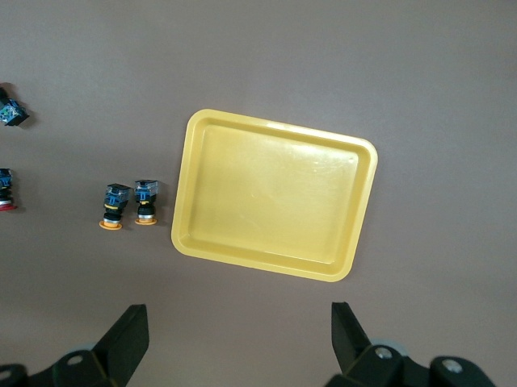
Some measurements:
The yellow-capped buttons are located 43 cm from the end effector's fingertips.
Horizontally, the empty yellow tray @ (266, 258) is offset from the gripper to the right.
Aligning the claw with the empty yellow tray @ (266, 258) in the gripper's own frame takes 3 cm to the right and 11 cm down.
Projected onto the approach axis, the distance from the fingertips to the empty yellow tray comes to 41 cm.
